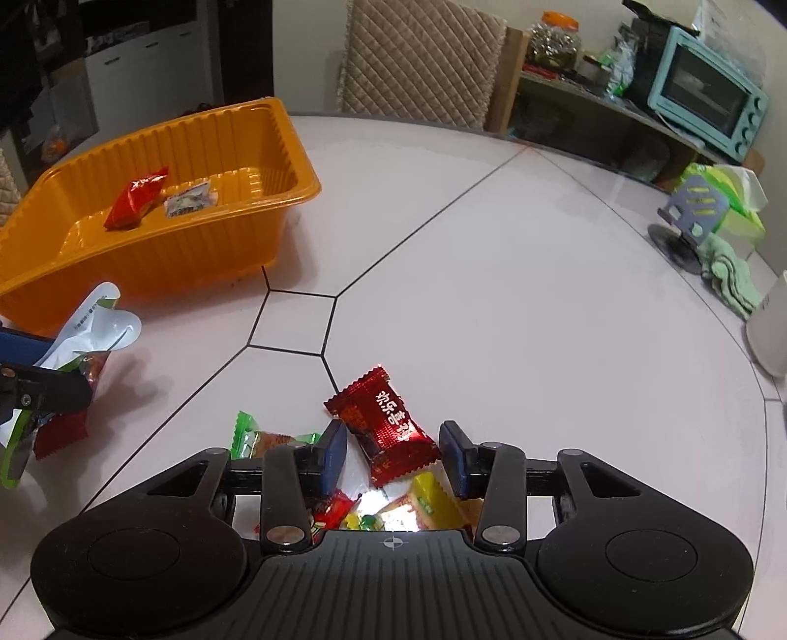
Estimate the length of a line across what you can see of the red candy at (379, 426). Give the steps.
Physical size ≈ 4.6 cm
Edge pixels: (350, 384), (410, 472)
Size in pixels = √((410 - 350)² + (472 - 384)²) = 107 px
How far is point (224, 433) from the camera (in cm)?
16.8
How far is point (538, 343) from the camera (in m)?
0.22
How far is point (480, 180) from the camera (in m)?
0.35
